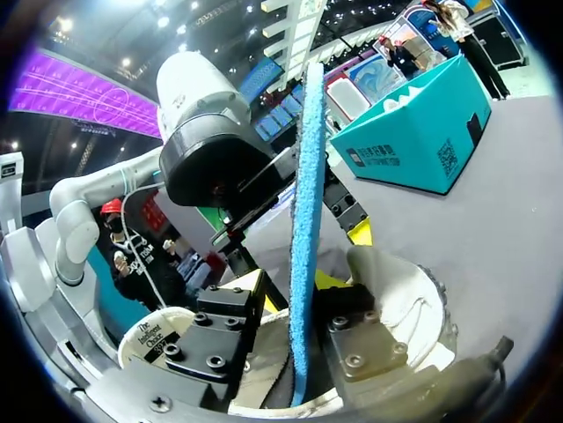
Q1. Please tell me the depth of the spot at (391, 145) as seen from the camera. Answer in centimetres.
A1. 25.7 centimetres

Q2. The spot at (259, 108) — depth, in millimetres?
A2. 7075 millimetres

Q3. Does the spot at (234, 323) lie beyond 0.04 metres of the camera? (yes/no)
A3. yes

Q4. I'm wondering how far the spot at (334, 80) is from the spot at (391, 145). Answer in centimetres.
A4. 833.0 centimetres

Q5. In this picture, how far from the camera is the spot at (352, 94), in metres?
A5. 6.432 metres

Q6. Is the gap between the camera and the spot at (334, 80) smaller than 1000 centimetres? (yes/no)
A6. yes

